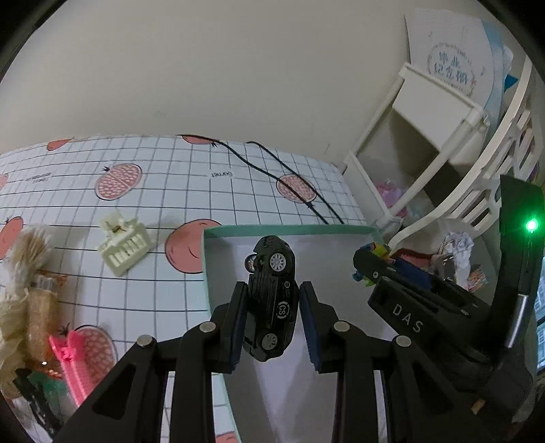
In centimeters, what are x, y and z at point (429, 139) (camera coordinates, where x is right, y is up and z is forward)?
(27.7, 16.7, 26.1)

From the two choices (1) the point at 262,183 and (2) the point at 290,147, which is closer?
(1) the point at 262,183

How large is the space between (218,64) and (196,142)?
0.151m

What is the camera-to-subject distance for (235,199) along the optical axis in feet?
0.847

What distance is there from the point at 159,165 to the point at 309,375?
308mm

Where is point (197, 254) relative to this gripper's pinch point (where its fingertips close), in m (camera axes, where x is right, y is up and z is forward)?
(-0.074, 0.015, 0.070)

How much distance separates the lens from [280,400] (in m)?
0.142

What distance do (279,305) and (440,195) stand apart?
701 millimetres

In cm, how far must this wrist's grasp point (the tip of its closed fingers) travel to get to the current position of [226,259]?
8.5

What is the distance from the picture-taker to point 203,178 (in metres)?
0.260

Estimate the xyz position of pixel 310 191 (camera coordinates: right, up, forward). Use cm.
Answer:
(6.1, 6.9, 32.2)

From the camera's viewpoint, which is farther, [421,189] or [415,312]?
[421,189]

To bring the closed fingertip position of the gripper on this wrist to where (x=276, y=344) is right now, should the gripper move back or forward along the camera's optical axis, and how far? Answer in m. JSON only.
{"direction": "back", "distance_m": 0.024}

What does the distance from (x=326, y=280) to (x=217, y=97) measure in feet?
1.165

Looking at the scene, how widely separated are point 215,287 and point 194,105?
331 millimetres

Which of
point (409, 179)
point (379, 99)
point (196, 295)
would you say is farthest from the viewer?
point (409, 179)

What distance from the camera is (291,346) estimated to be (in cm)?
17.5

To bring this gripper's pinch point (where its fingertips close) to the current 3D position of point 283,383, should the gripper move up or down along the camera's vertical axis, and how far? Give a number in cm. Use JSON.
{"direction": "down", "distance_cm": 9.7}

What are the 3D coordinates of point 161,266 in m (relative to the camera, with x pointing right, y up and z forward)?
(-0.105, -0.030, 0.180)

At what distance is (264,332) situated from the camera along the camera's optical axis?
0.106m

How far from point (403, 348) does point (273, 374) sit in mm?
133

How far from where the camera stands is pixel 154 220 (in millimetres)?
202

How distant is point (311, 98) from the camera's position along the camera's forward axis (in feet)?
1.143

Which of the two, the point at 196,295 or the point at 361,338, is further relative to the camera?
the point at 196,295

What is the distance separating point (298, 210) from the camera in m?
0.286

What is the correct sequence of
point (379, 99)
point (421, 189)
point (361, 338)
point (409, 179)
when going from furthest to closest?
point (409, 179)
point (379, 99)
point (421, 189)
point (361, 338)

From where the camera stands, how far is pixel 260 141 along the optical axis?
0.416 meters
